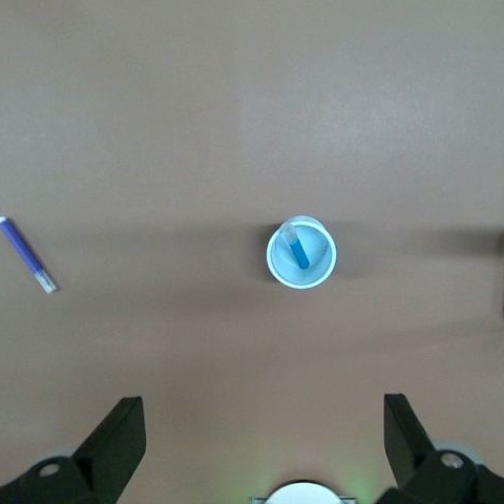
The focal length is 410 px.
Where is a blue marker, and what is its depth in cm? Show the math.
Location: (5, 225)
Edges: (0, 217), (52, 291)
Size in the image = sqrt((52 - 0)**2 + (291 - 217)**2) = 90 px
True size ~ 13.5 cm
Distance from the camera = focal length * true size / size in the image = 410 * 13.5 / 90 = 61.5 cm
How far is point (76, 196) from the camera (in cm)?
61.4
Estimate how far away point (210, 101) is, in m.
0.579
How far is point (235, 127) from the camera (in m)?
0.586
